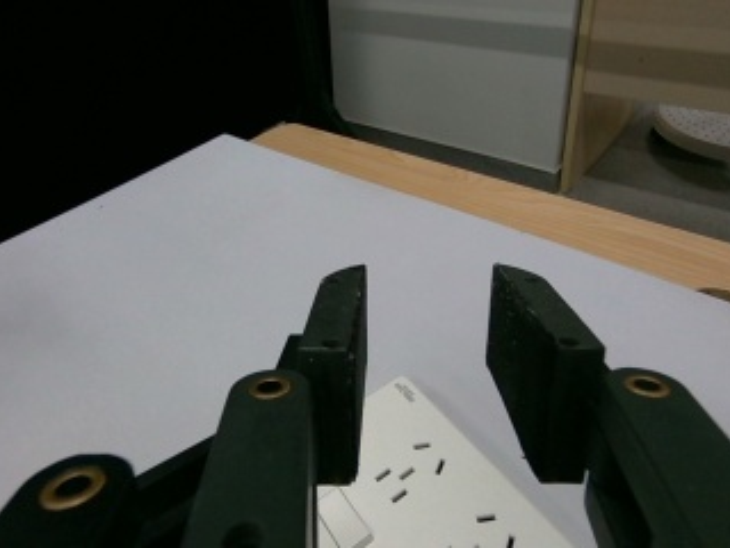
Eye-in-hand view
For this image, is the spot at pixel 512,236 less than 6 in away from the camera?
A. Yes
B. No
B. No
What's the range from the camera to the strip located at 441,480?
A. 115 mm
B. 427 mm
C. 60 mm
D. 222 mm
D. 222 mm
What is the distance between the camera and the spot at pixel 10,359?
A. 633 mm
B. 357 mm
B. 357 mm
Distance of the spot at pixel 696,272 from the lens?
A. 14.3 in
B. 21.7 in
A. 14.3 in
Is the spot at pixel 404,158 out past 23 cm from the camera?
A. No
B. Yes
B. Yes
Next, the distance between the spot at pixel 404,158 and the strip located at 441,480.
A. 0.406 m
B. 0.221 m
A. 0.406 m
